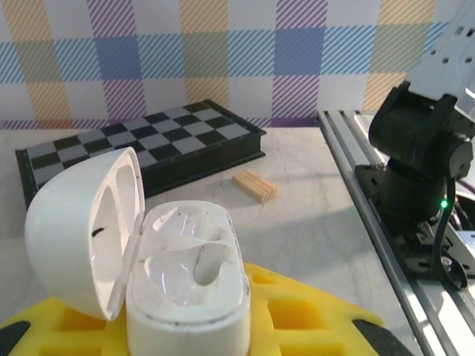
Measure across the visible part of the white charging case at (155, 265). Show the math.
Physical size ~ 4.2 cm
Edge pixels: (51, 179), (248, 343)
Size in pixels = sqrt((248 - 51)**2 + (343 - 179)**2) = 256 px
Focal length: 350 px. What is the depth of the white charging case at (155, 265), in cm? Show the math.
Distance from the camera = focal length * physical size / size in pixels = 350 * 4.2 / 256 = 5.7 cm
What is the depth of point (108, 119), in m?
0.774
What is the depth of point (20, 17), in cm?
68.6
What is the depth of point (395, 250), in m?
0.366
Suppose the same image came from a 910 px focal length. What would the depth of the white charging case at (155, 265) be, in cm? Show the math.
Distance from the camera = focal length * physical size / size in pixels = 910 * 4.2 / 256 = 14.9 cm
